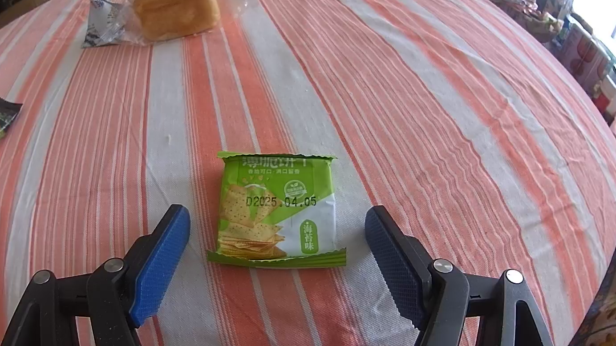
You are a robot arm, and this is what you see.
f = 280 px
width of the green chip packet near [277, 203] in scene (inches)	1.9
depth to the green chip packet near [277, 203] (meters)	0.115
